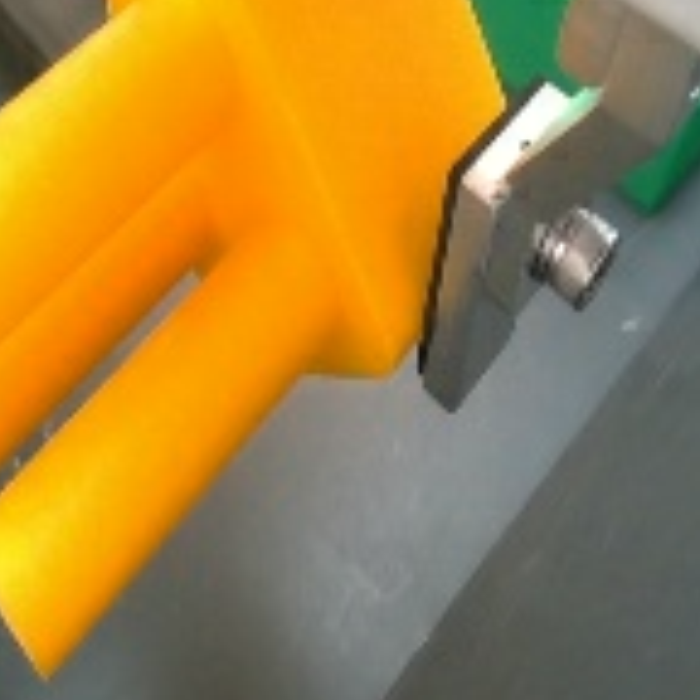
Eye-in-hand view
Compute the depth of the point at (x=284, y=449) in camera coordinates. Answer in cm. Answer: 27.2 cm.
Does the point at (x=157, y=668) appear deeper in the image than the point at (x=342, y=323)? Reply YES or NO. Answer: YES.
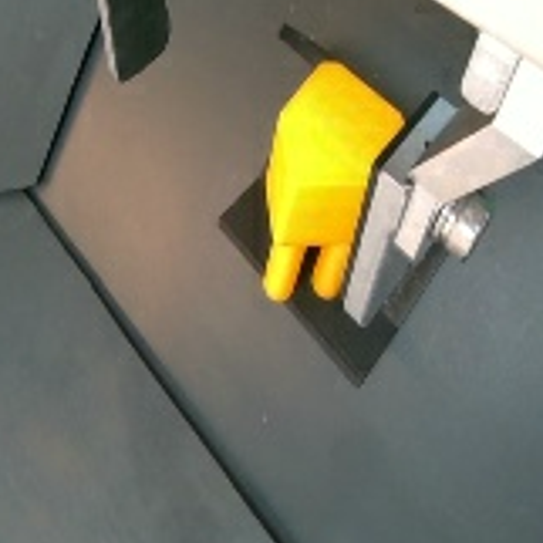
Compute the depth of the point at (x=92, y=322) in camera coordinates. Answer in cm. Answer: 42.4 cm.
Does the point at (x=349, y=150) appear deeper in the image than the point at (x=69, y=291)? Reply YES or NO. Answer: NO.
